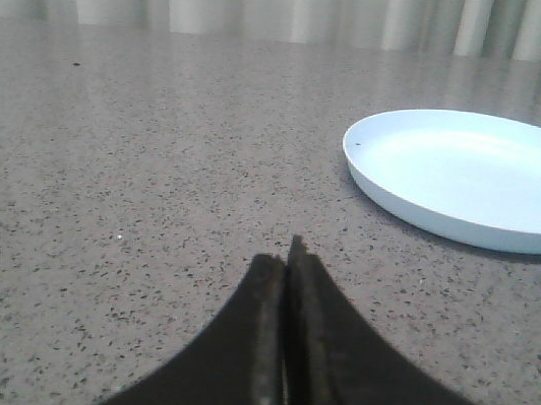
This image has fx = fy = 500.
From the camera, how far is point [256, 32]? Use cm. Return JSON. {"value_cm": 72.9}
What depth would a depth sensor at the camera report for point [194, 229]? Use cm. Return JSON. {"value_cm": 26.9}
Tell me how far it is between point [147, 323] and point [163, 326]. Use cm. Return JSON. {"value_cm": 0.7}
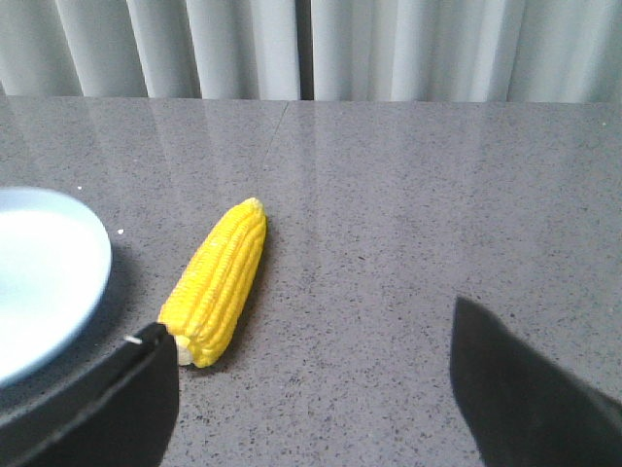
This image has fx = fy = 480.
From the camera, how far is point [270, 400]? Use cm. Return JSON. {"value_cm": 30.7}
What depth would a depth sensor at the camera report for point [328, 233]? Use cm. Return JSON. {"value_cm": 44.9}
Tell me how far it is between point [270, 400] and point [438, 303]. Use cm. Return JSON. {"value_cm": 14.9}
